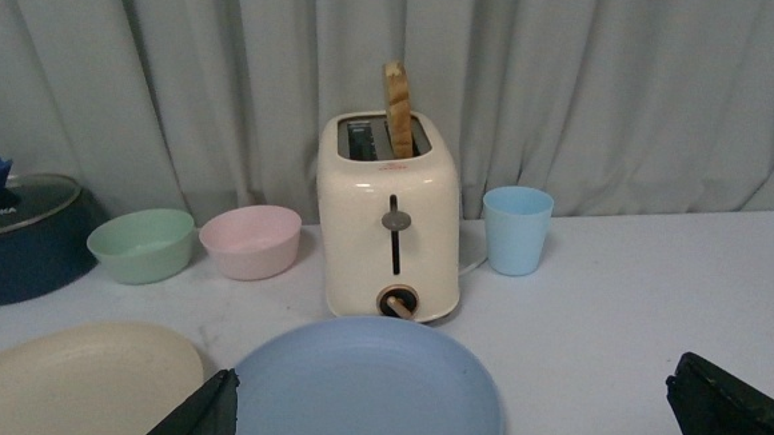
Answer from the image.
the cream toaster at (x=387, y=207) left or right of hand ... left
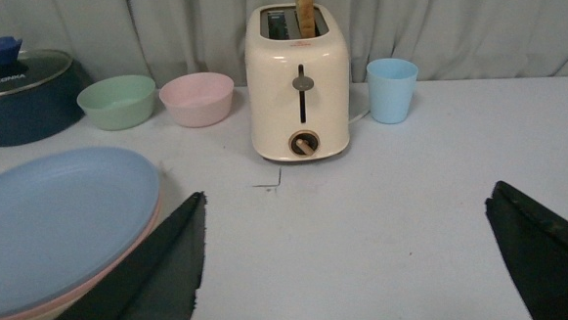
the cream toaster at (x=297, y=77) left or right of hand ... left
